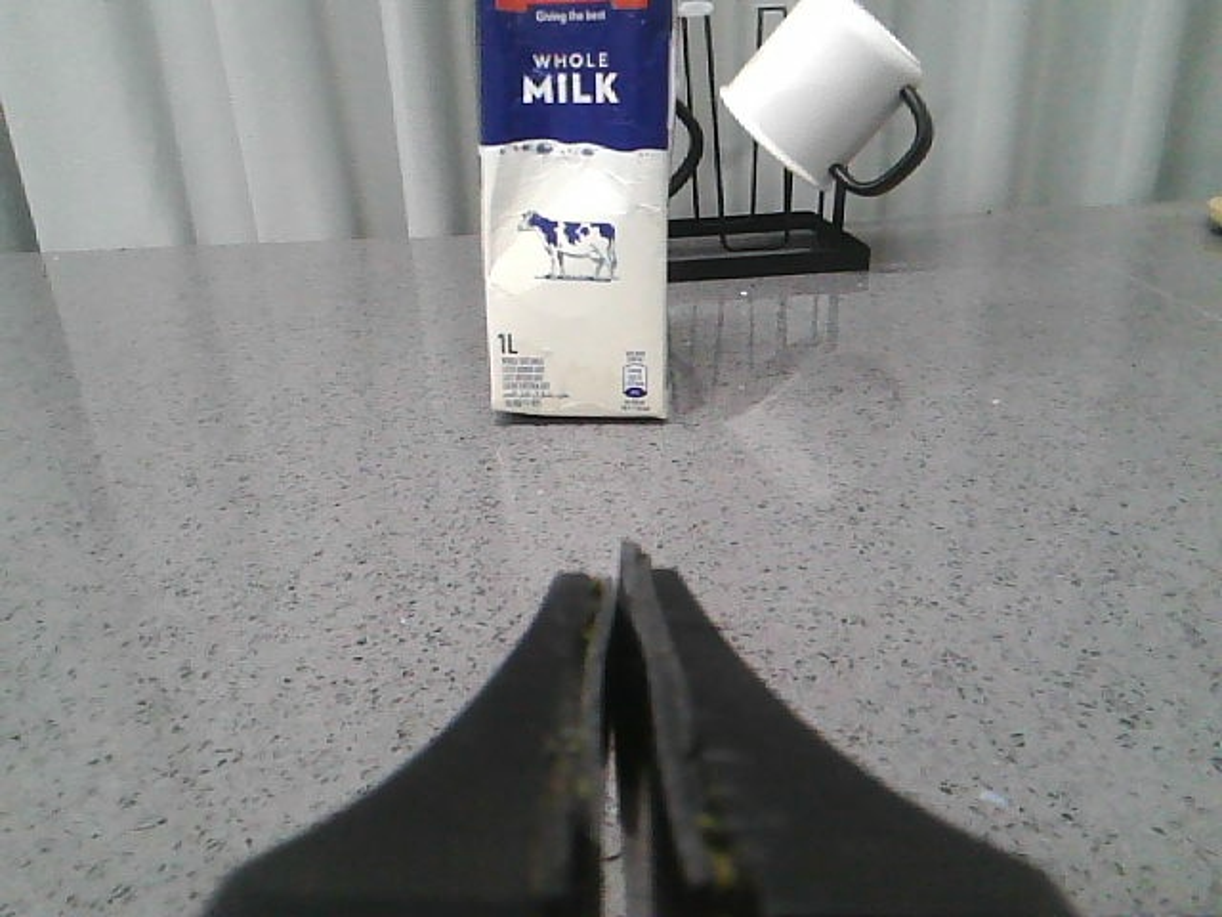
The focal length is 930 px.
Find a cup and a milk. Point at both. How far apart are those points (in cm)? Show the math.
Cup: pixel (829, 75), depth ≈ 53.1 cm
Milk: pixel (575, 75), depth ≈ 34.1 cm
Offset in the image plane ≈ 15.2 cm
Depth offset = 53.1 - 34.1 = 19.0 cm
Distance = √(offset in the image plane² + depth offset²) = √(15.2² + 19.0²) = 24.3 cm
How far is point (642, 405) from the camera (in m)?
0.387
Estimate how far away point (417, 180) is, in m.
0.738
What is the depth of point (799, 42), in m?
0.537
